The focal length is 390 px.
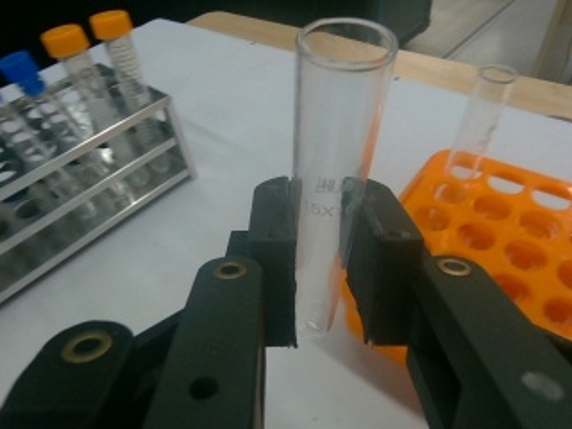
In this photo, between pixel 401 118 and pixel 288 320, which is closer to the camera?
pixel 288 320

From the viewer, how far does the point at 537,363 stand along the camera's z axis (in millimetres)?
50

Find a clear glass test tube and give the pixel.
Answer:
(340, 134)

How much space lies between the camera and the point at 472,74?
0.423m

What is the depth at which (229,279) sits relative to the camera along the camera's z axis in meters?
0.070

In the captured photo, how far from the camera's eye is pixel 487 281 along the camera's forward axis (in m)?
0.069

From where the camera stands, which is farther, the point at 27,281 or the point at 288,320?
the point at 27,281

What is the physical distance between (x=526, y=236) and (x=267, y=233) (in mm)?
157

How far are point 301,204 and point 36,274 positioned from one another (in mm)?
238

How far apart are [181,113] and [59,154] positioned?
0.173 meters

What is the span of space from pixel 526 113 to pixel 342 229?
326 mm

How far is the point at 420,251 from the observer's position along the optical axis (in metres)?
0.076

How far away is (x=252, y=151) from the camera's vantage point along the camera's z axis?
333 mm

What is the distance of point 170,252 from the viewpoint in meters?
0.264

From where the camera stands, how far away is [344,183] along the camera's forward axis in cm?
7.6

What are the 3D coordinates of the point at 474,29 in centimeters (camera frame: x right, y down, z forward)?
(99.0, -97.1, 201.1)

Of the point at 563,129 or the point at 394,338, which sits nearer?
the point at 394,338

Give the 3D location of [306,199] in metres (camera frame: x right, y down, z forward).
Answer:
(0.004, -0.003, 0.081)
